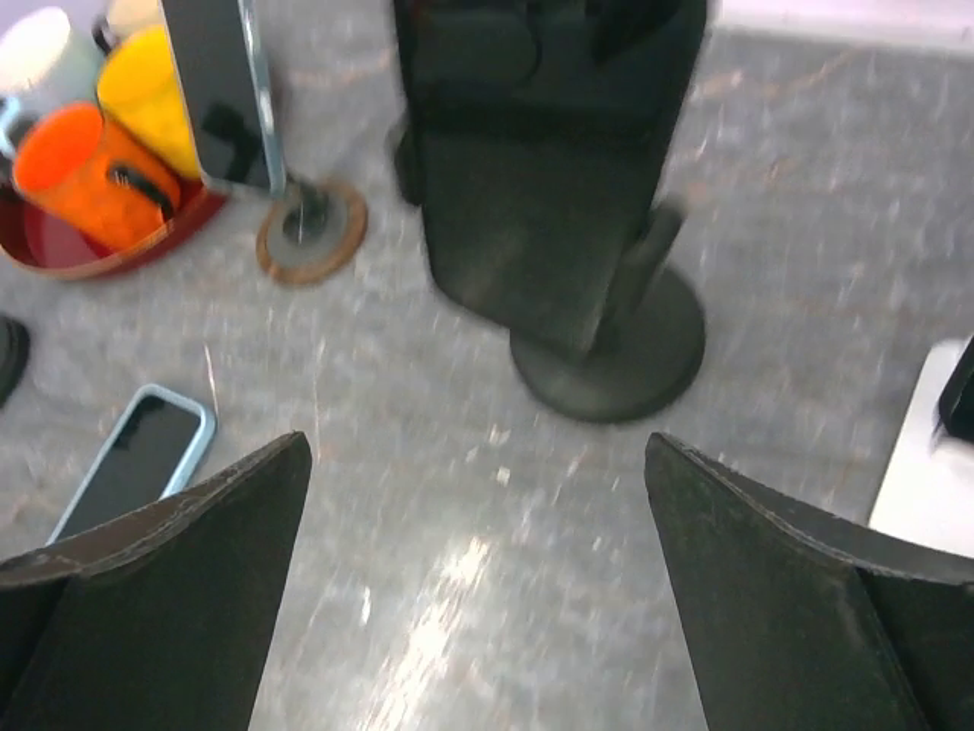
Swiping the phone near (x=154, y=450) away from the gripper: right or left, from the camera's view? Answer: Left
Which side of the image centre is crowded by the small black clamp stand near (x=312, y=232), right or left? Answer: Left
